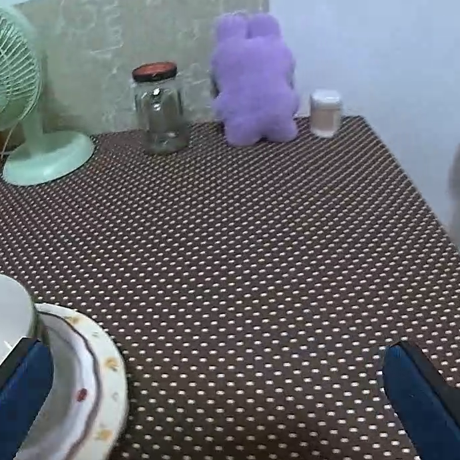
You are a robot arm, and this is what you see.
Grasp planning: width of the purple plush in cm? Number only.
=> 12.2
